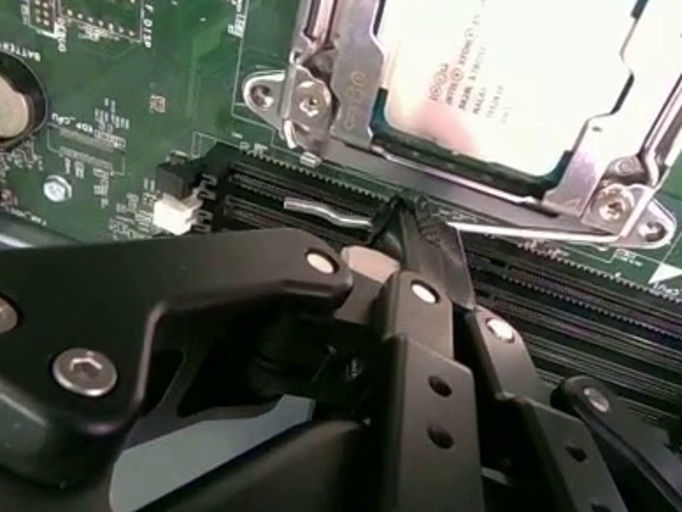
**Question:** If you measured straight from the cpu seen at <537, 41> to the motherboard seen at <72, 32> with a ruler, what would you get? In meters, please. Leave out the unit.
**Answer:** 0.107

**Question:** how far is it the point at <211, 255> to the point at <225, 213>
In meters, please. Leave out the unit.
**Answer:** 0.074

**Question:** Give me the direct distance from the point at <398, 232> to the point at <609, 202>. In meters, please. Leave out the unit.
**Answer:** 0.047

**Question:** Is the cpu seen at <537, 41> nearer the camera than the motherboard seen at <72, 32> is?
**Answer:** Yes

